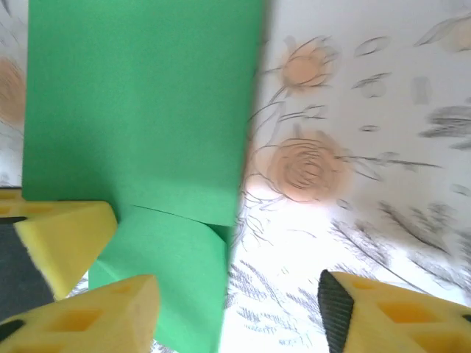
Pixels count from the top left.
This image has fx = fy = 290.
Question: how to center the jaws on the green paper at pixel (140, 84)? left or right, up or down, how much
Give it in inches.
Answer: 1.7 to the left; 2.2 up

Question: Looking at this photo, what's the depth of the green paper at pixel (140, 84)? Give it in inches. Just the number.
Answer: 5.0

